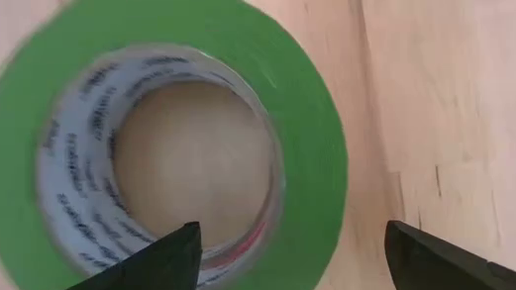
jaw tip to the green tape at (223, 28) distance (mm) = 69
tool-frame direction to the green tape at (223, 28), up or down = up
